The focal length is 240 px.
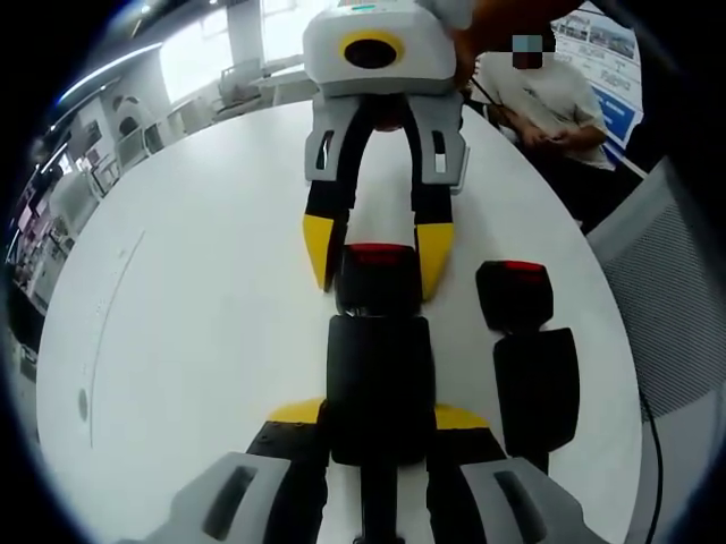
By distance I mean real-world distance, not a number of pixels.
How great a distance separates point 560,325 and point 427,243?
13.0 cm

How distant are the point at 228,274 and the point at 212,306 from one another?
0.029 metres

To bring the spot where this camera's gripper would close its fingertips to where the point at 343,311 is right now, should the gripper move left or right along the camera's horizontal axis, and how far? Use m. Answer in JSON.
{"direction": "left", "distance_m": 0.022}

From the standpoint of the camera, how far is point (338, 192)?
0.139m

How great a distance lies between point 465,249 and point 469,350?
84 millimetres

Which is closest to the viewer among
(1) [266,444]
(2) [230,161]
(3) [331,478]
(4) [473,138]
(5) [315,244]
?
(1) [266,444]

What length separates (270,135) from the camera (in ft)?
1.024

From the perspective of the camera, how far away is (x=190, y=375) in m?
0.124

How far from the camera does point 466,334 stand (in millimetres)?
146

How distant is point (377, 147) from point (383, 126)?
12.9 cm

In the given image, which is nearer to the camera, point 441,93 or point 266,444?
point 266,444

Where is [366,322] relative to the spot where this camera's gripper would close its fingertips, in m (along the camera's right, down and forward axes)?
(-0.007, -0.044, 0.002)

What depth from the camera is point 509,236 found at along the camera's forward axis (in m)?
0.193

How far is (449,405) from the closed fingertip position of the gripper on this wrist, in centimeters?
4.1

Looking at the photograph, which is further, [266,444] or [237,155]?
[237,155]

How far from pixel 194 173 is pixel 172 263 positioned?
203 millimetres

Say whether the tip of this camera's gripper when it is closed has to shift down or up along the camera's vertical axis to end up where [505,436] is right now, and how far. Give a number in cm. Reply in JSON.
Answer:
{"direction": "down", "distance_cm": 2.4}

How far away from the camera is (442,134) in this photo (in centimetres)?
11.6

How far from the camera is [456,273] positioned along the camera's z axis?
170 millimetres

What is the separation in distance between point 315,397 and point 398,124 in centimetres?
19.6

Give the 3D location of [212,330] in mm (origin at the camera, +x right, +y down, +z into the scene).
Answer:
(-115, 26, 143)

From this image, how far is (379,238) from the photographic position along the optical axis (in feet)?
0.609

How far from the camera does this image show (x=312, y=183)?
14.1 centimetres

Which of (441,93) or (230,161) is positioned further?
(230,161)

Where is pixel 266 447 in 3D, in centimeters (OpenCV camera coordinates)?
(-3.8, 5.4, 6.6)

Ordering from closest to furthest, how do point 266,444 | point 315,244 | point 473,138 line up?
point 266,444, point 315,244, point 473,138

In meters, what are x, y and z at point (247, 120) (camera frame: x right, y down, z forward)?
(-0.287, -0.392, 0.386)
